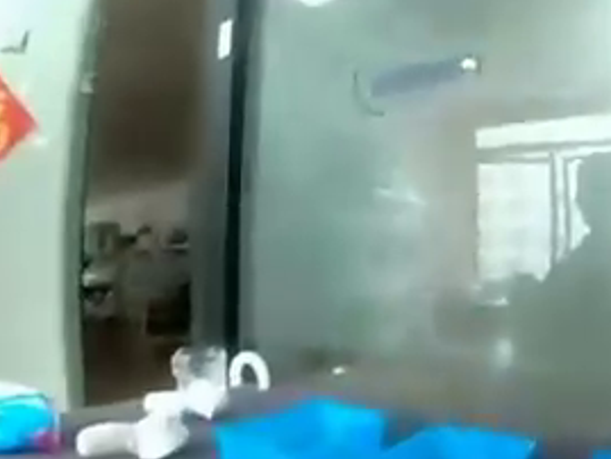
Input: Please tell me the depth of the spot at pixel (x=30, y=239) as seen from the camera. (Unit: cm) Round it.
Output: 153 centimetres
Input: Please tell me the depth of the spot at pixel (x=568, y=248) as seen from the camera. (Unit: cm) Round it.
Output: 57 centimetres
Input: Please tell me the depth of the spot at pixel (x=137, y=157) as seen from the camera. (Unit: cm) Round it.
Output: 146 centimetres
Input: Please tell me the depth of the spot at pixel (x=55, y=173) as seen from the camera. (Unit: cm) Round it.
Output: 160 centimetres
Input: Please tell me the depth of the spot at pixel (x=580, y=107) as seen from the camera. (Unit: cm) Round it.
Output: 56 centimetres
